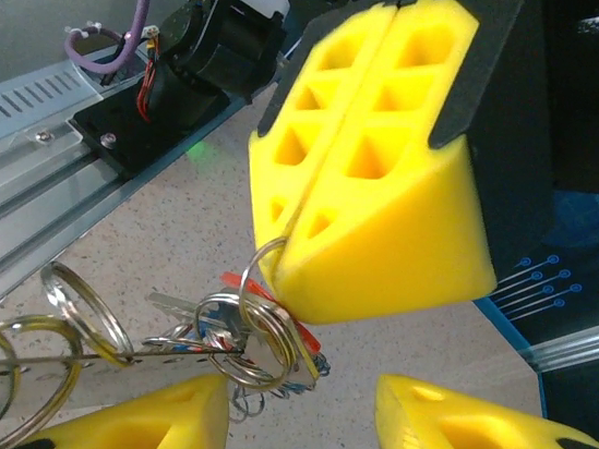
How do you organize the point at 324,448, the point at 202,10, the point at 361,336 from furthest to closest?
the point at 361,336, the point at 324,448, the point at 202,10

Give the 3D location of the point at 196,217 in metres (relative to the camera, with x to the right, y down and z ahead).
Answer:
(-0.098, -0.007, 0.409)

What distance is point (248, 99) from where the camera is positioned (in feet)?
1.27

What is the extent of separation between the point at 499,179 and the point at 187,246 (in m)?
0.34

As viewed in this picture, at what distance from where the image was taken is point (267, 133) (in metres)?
0.10

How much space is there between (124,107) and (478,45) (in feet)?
1.27

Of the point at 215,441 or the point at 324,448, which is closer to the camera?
the point at 215,441

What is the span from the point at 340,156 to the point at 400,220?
0.059 feet

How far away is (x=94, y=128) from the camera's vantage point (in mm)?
364

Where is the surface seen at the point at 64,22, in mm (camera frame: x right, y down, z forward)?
(-227, -196, 413)

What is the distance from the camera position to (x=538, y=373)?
2.712ft

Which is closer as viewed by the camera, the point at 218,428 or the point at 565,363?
the point at 218,428

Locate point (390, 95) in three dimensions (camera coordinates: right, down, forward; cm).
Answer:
(1.7, -2.4, 8.1)

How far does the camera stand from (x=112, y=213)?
0.35 metres

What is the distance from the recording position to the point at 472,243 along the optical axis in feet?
0.24

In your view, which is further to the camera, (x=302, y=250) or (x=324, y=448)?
(x=324, y=448)

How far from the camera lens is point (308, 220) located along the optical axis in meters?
0.08

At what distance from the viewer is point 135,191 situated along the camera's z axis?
377 millimetres

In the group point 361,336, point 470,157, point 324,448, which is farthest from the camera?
point 361,336

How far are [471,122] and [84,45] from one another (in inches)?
17.69

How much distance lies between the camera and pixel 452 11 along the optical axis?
0.08 m

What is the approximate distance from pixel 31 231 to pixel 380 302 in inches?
11.84
